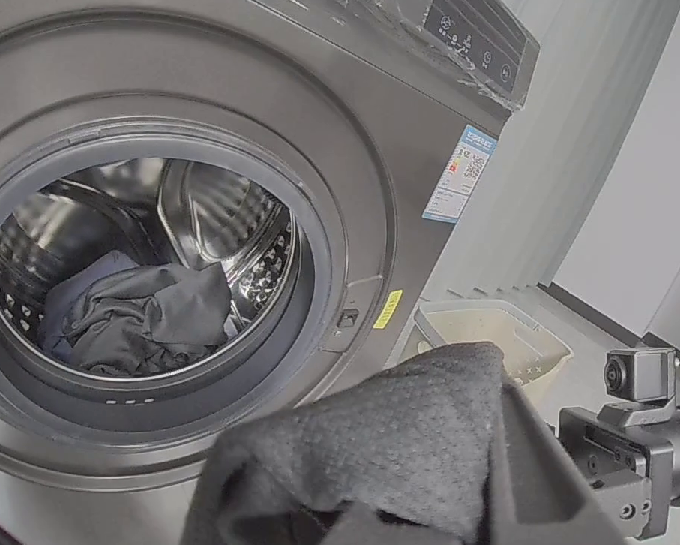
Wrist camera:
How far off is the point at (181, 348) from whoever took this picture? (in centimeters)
46.5 centimeters
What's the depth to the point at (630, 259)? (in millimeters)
1957 millimeters
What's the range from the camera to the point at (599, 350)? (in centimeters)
181.2 centimeters
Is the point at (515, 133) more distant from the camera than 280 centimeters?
No
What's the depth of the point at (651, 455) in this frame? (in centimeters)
14.2 centimeters
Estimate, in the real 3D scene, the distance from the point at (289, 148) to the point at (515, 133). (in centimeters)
129.5 centimeters
